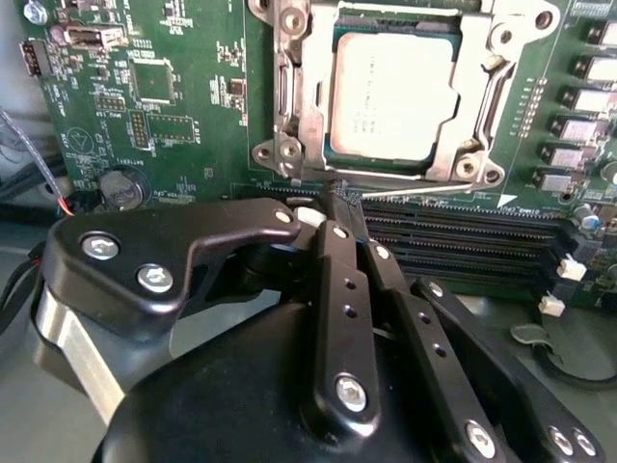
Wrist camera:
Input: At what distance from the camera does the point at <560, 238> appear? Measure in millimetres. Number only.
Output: 159
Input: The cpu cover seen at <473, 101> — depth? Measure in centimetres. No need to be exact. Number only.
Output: 13
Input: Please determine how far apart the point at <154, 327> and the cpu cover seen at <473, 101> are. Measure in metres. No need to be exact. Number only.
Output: 0.12
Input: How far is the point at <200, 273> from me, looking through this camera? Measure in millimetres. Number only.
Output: 97
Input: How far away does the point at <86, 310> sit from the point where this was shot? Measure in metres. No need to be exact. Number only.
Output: 0.07
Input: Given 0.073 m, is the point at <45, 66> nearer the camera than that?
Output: No.
